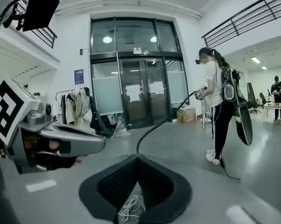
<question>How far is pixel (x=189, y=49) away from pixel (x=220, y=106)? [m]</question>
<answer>roughly 2.453 metres</answer>
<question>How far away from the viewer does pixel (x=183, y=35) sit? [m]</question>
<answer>roughly 2.186 metres</answer>
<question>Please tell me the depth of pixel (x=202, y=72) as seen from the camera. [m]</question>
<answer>roughly 2.409 metres</answer>
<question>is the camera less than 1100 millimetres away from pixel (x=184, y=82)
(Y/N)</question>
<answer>N</answer>
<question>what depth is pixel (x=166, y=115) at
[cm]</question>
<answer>roughly 278.3 centimetres</answer>
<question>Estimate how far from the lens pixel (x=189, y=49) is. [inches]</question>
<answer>roughly 89.1 inches</answer>
